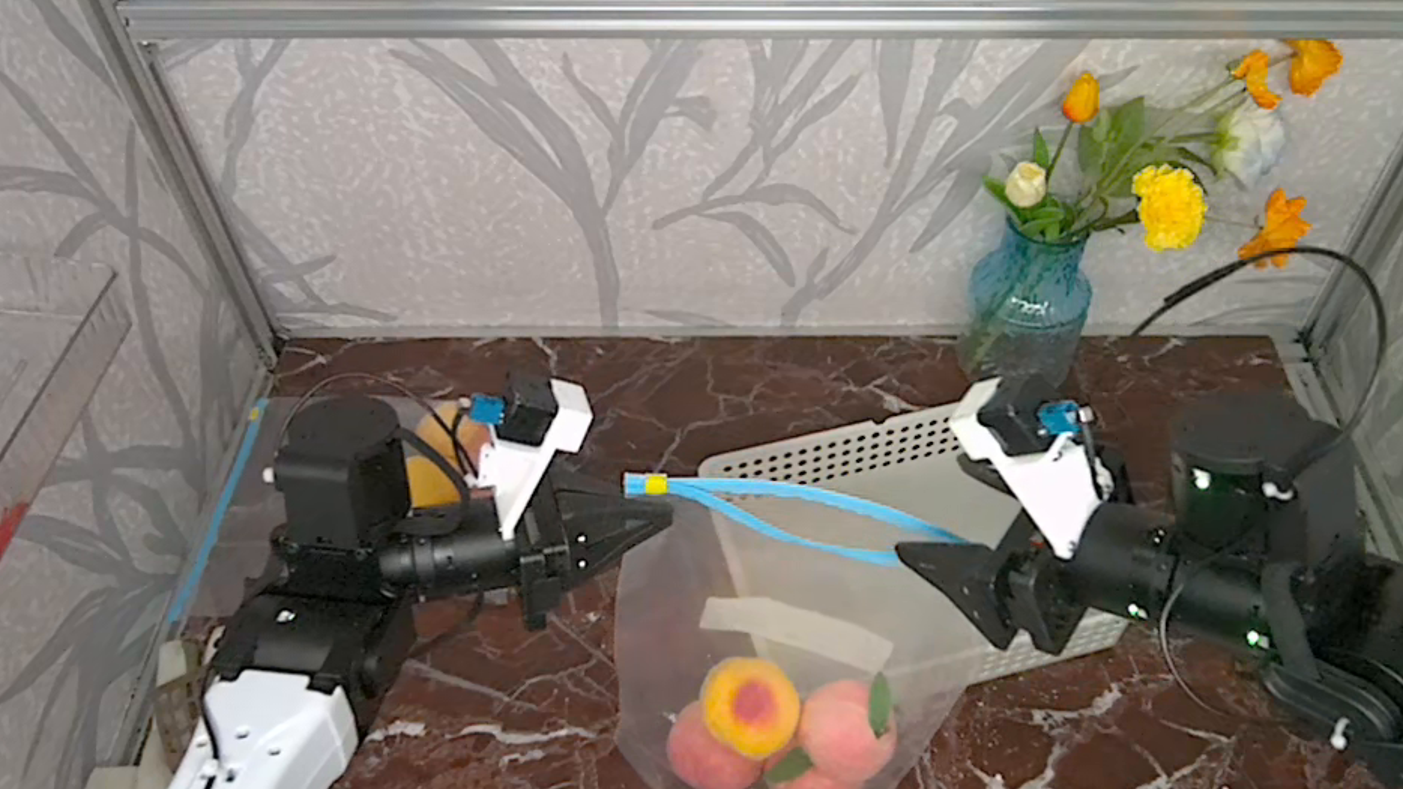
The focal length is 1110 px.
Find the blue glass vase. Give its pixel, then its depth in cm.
(1025, 308), 110.2 cm
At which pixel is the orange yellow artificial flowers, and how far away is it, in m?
(1148, 173), 0.946 m
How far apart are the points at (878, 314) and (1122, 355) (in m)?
0.273
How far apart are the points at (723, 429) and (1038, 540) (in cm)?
62.6
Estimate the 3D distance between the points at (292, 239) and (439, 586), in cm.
68.0
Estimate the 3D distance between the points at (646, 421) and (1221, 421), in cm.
75.1
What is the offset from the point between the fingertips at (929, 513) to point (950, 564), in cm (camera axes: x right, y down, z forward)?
-0.1, 2.1, -7.0
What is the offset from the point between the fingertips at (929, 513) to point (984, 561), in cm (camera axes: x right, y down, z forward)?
1.4, 1.8, -8.7
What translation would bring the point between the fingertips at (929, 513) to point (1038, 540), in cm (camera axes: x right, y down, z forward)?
3.9, 0.7, -9.3
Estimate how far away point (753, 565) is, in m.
0.941
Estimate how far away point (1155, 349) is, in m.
1.226
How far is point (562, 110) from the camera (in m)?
1.065
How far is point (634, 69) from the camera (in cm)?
102.9
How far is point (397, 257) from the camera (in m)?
1.191
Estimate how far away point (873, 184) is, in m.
1.138
